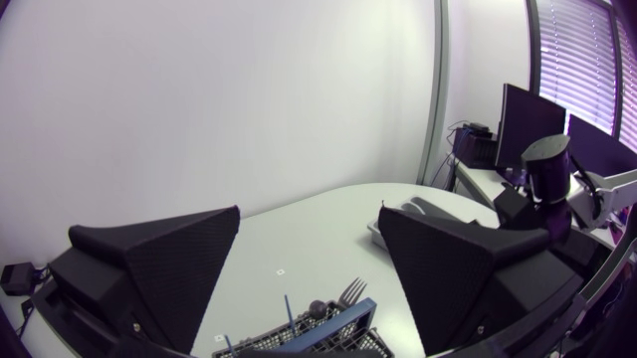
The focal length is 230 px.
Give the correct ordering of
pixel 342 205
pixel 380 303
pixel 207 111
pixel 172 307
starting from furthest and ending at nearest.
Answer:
pixel 342 205 > pixel 207 111 > pixel 380 303 > pixel 172 307

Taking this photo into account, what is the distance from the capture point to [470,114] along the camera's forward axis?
5.393 ft

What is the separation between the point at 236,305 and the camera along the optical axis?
40.8 centimetres

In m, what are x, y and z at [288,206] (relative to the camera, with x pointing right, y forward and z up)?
(-0.075, 0.797, -0.158)

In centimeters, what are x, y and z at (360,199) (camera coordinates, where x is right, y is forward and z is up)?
(19.9, 84.7, -14.3)

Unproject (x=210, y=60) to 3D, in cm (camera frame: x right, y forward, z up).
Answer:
(-26.3, 51.8, 27.3)

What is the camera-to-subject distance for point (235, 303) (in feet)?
1.353

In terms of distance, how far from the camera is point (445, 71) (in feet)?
2.473

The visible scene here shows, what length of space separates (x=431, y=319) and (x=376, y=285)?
1.611 ft

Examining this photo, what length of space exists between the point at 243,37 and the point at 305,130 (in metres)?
0.373

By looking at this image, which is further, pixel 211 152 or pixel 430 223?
pixel 211 152

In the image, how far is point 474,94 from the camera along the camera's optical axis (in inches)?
61.69

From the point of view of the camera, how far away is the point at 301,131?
765mm

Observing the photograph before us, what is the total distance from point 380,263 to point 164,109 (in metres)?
0.697

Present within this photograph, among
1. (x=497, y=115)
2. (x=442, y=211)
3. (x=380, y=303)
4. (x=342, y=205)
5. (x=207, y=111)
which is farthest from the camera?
(x=497, y=115)

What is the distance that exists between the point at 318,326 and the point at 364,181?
2.982 feet

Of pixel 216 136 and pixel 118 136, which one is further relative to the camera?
pixel 216 136

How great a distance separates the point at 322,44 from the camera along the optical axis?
2.282ft

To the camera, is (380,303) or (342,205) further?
(342,205)

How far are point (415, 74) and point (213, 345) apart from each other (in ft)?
4.404

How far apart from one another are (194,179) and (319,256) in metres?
0.417

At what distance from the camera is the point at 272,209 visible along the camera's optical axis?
31.40 inches

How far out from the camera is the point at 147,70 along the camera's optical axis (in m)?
0.425
